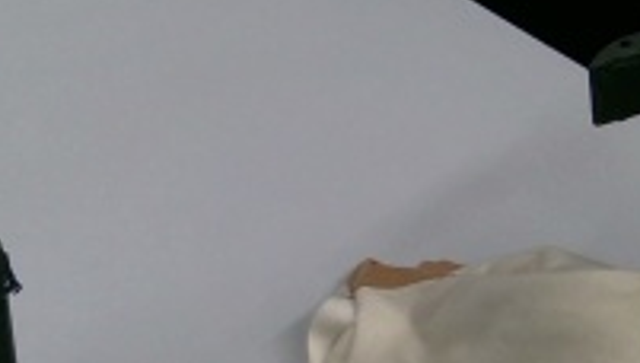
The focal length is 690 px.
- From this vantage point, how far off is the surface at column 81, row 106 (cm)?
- approx. 31.7 cm
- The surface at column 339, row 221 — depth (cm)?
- approx. 30.6 cm
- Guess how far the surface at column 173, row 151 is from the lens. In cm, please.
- approx. 31.2 cm
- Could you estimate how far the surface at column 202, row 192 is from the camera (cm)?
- approx. 29.7 cm
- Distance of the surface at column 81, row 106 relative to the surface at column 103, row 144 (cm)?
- approx. 2.7 cm
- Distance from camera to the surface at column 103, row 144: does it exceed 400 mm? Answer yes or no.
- no
